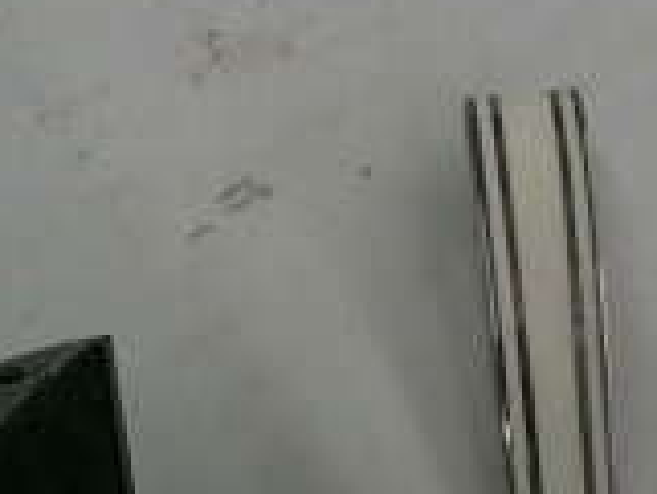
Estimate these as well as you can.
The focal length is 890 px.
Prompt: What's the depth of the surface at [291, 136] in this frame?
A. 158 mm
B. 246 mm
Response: A. 158 mm

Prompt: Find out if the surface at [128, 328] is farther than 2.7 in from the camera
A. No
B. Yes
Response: B. Yes

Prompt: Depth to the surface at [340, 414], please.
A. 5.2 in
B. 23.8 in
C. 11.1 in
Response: A. 5.2 in

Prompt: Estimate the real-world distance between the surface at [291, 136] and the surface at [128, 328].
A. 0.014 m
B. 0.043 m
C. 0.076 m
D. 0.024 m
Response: B. 0.043 m

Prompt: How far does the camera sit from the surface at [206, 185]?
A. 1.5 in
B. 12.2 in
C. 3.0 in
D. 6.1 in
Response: D. 6.1 in

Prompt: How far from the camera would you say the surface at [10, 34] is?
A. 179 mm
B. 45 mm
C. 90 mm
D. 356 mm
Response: A. 179 mm

